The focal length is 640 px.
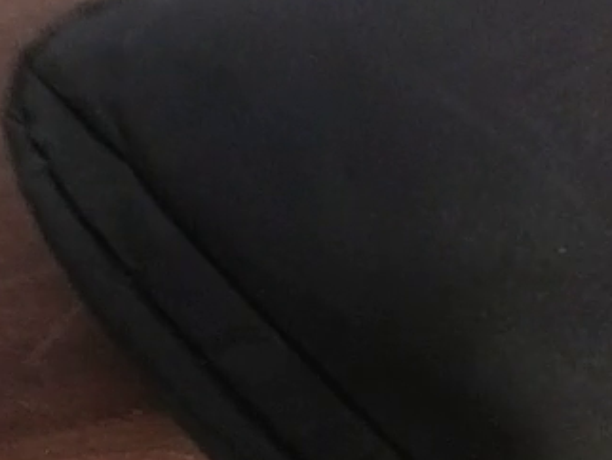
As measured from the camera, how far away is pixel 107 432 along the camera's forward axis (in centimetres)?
22.9

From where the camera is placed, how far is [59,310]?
0.242 meters

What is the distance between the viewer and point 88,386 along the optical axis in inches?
9.19

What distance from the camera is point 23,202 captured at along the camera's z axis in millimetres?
254
